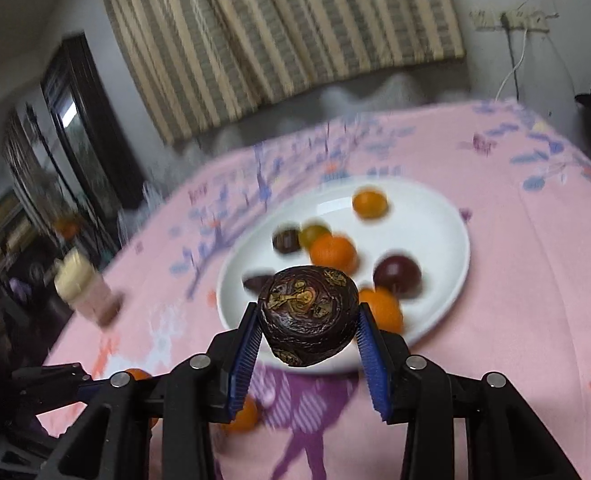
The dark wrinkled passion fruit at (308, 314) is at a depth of 11cm.
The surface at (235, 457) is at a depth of 17cm.
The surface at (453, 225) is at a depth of 23cm.
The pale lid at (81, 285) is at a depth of 34cm.
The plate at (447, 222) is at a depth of 24cm.
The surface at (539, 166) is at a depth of 25cm.
